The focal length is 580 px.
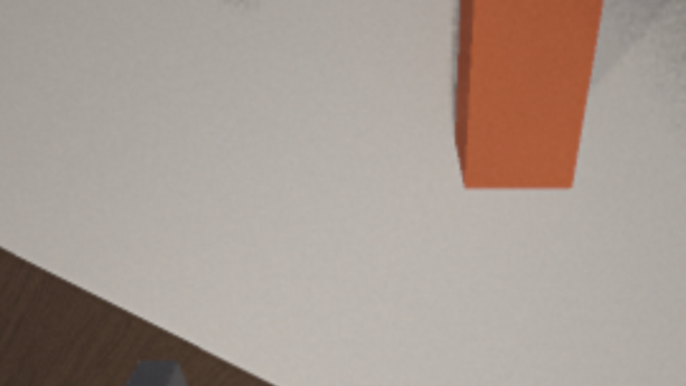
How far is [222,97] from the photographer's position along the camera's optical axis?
0.729 ft

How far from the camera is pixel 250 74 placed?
218 millimetres

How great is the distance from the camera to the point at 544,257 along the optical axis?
0.238 meters

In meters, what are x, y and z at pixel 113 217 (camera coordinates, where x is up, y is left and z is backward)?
(-0.013, 0.090, -0.248)

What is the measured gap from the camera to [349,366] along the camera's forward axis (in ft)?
0.900

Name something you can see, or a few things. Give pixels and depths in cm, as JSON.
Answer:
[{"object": "block", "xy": [532, 11], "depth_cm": 15.9}]

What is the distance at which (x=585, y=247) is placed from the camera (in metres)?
0.234

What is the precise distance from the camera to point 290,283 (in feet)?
0.837

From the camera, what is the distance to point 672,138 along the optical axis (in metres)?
0.211

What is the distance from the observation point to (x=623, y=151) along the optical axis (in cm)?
21.5
